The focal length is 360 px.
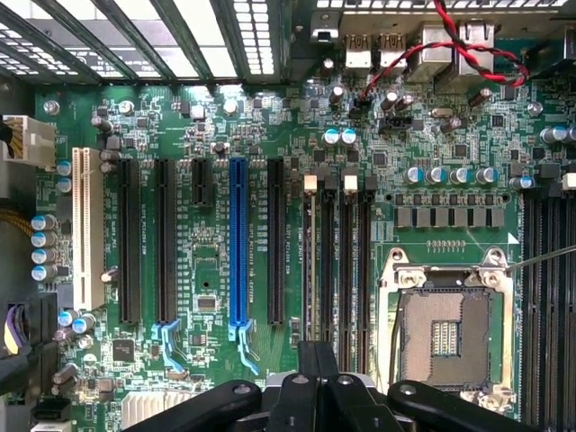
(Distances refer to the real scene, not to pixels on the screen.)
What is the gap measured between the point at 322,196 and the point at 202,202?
66 millimetres

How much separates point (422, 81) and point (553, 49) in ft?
0.211

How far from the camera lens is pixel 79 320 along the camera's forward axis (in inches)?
7.58

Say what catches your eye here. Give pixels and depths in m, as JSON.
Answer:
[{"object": "empty processor socket", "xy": [448, 335], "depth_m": 0.199}]

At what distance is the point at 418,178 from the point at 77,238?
0.605 feet

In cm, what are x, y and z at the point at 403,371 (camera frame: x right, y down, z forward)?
(6.6, 8.6, 19.9)

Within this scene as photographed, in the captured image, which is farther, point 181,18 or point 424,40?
point 424,40

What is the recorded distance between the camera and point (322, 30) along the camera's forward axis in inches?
6.76

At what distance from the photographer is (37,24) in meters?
0.140

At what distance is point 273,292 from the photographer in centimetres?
19.7

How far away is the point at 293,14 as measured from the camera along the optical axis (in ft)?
0.533

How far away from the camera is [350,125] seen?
0.199 meters

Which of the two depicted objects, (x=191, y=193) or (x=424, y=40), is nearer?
(x=424, y=40)

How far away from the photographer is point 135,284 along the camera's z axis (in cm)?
19.7

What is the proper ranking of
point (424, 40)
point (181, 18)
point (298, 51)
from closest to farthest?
point (181, 18)
point (424, 40)
point (298, 51)

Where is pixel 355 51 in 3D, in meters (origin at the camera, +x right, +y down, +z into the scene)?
(0.035, -0.087, 0.182)

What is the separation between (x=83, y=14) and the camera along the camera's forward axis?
5.22 inches

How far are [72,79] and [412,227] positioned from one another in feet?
0.671
